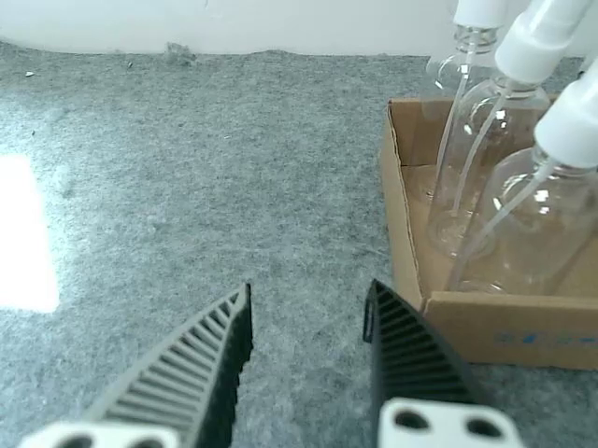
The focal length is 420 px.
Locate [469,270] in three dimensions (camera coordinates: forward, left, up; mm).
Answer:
(188, -76, -19)

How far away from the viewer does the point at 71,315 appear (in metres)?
0.237

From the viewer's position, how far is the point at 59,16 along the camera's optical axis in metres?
0.449

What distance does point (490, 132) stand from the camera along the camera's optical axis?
0.192 meters

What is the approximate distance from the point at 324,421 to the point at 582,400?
11.8 centimetres

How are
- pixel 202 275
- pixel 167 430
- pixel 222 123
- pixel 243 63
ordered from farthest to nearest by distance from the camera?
pixel 243 63, pixel 222 123, pixel 202 275, pixel 167 430

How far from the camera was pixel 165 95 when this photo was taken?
0.397 m

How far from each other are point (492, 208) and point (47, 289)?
24.3 centimetres

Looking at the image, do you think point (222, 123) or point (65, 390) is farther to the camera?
point (222, 123)

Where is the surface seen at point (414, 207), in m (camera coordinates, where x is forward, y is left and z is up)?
(0.277, -0.077, 0.012)

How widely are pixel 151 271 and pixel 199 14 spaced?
0.297 metres

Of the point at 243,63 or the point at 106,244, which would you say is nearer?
the point at 106,244

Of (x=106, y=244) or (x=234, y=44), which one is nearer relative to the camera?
(x=106, y=244)

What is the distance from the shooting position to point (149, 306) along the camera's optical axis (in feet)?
0.779

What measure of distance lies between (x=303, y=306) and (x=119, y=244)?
129 millimetres

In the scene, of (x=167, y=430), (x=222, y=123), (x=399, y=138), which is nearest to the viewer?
(x=167, y=430)

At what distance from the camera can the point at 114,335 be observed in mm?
226

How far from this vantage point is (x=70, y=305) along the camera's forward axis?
241mm

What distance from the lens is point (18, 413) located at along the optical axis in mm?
201

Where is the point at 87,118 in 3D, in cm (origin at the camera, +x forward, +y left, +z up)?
(37.8, 18.8, 9.7)

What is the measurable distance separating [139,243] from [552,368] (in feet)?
0.789

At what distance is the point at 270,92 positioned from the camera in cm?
38.7

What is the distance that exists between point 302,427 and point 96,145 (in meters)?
0.280
